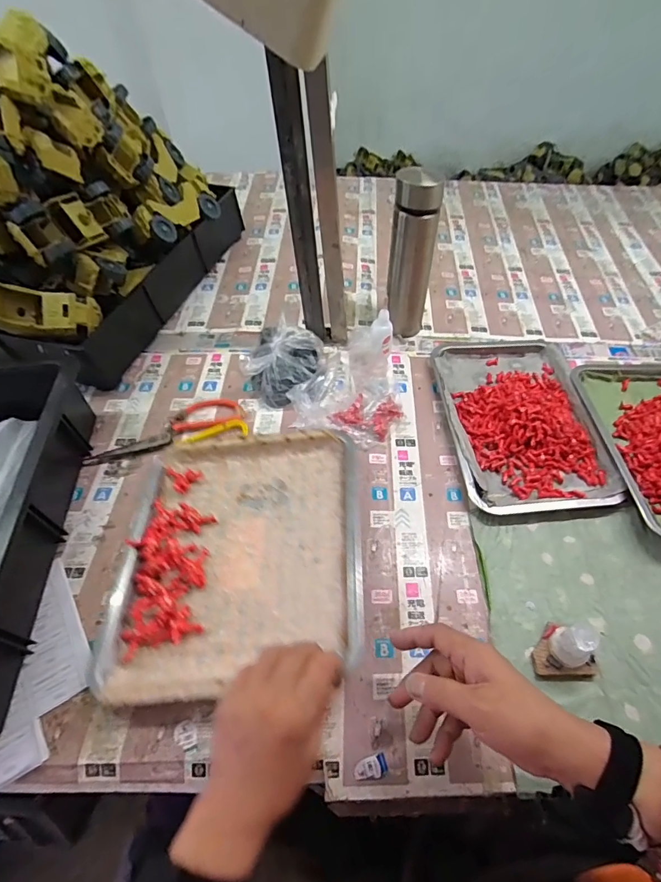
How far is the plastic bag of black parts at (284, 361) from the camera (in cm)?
62.0
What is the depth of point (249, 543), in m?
0.458
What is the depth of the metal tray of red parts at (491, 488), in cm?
59.9
